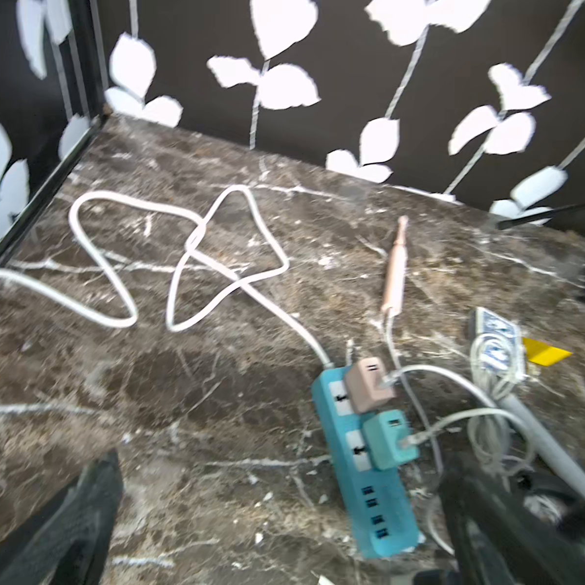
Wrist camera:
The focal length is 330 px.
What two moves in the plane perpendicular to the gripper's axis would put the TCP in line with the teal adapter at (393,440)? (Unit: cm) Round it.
right by 10 cm and down by 16 cm

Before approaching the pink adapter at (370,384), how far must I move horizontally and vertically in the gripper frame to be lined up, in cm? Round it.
right by 9 cm and down by 14 cm

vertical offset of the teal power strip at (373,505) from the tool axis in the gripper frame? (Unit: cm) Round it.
down by 22 cm

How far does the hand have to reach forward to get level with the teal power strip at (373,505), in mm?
about 118 mm

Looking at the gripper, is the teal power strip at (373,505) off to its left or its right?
right

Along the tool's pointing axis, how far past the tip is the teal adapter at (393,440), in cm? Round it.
about 14 cm

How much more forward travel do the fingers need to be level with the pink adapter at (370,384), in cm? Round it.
about 18 cm

